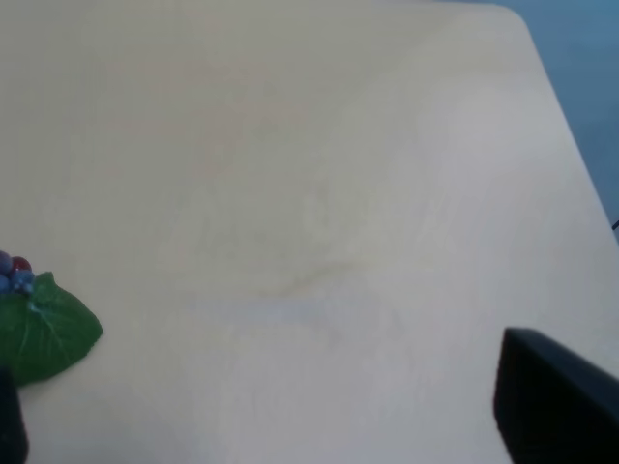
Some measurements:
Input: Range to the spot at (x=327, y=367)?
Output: 38.5cm
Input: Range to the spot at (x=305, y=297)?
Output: 41.2cm
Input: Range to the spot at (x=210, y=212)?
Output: 44.7cm
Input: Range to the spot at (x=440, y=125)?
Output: 51.4cm
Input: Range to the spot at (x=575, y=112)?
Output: 78.9cm
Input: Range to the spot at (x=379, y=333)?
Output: 40.1cm
